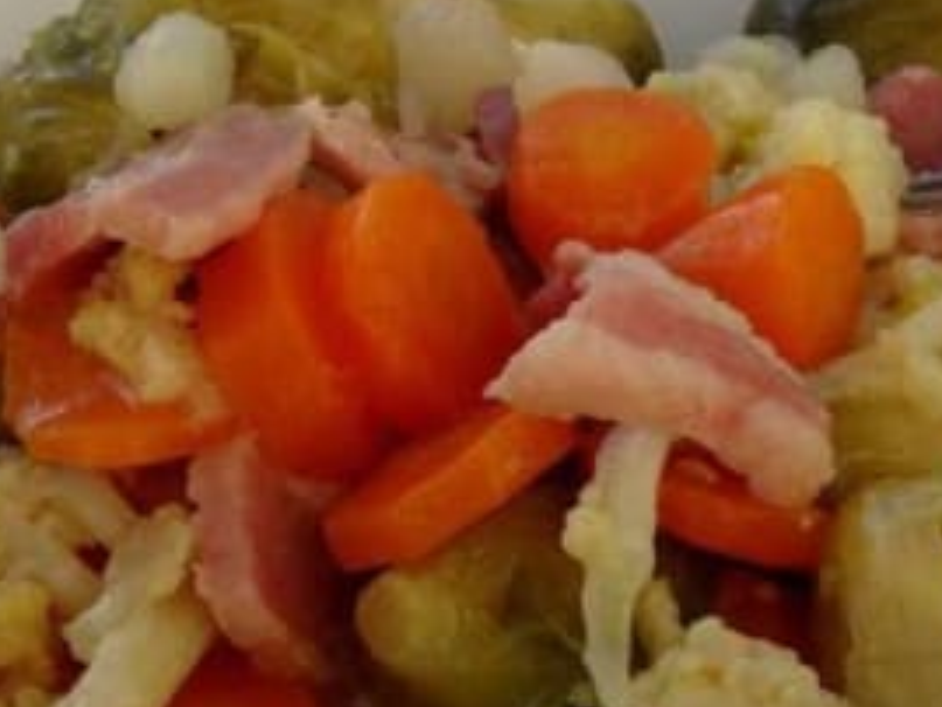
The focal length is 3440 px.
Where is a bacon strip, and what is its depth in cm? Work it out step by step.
Location: (674, 376)
Opposite edges: (555, 320), (828, 446)
Apparent size = √((828 − 555)² + (446 − 320)²) = 301 px
True size ≈ 2.7 cm
Depth = focal length × true size ÷ apparent size = 3440 × 2.7 ÷ 301 = 30.9 cm
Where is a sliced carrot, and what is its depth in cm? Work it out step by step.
Location: (285, 344)
Opposite edges: (260, 211), (323, 477)
Apparent size = √((323 − 260)² + (477 − 211)²) = 273 px
True size ≈ 2.6 cm
Depth = focal length × true size ÷ apparent size = 3440 × 2.6 ÷ 273 = 32.8 cm
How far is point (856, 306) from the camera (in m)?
0.34
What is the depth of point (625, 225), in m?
0.34
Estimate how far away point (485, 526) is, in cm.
31.7
